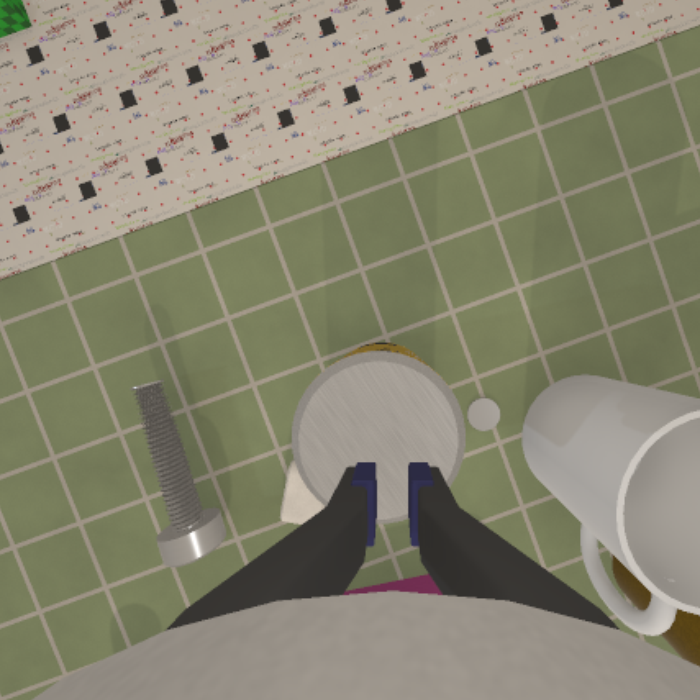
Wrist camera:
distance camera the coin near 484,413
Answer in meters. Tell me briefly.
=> From the viewpoint of this photo, the coin near 484,413 is 0.254 metres away.
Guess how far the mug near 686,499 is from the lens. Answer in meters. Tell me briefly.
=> In camera coordinates, the mug near 686,499 has a depth of 0.199 metres.
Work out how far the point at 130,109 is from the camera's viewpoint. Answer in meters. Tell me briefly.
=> The estimated depth of the point at 130,109 from the camera is 1.197 metres.
